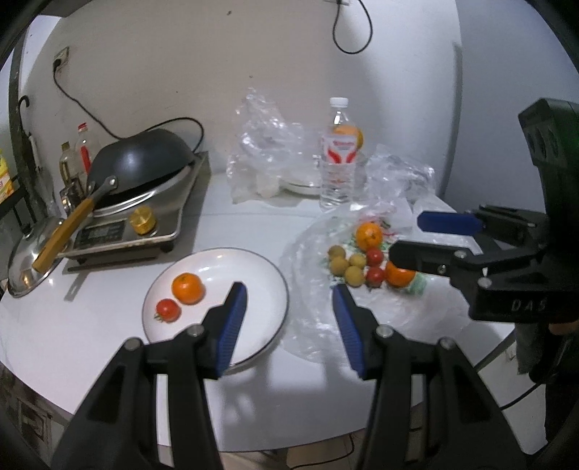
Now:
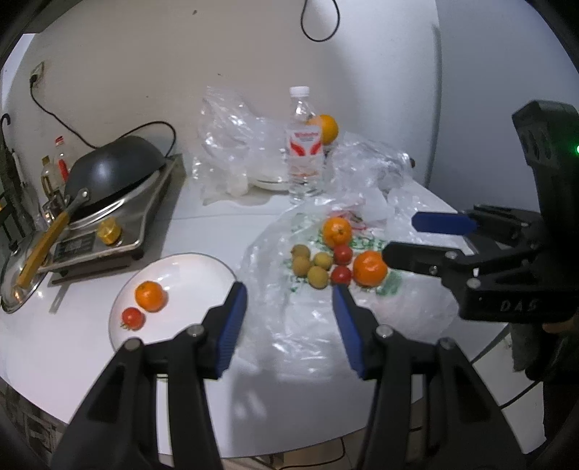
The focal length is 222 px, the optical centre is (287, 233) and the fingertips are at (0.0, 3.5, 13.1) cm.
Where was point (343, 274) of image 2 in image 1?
[377, 275]
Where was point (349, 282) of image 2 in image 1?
[381, 282]
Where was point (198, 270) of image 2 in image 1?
[243, 265]
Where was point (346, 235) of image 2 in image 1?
[378, 239]
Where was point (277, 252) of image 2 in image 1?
[316, 252]
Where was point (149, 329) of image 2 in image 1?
[185, 321]
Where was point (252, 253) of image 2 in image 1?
[297, 250]
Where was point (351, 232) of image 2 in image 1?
[381, 237]
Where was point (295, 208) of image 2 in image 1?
[330, 212]
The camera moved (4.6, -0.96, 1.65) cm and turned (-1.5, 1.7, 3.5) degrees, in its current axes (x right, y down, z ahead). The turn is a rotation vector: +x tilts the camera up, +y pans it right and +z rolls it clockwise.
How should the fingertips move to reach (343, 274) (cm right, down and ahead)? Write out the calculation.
Same point in image 1: (377, 275)
Lens distortion: too large to triangulate
Estimated depth: about 25.6 cm
Right of the camera: about 6.6 cm
Down from the camera: about 4.9 cm
Offset = (right, down, depth) - fingertips = (6.6, 4.9, 25.6) - (0.0, 3.5, 13.1) = (6.6, 1.4, 12.5) cm
Between the fingers? no
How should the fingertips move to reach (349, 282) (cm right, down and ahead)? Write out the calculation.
Same point in image 1: (381, 282)
Lens distortion: too large to triangulate
Estimated depth: about 25.8 cm
Right of the camera: about 7.5 cm
Down from the camera: about 5.9 cm
Offset = (right, down, depth) - fingertips = (7.5, 5.9, 25.8) - (0.0, 3.5, 13.1) = (7.5, 2.4, 12.7) cm
Between the fingers? no
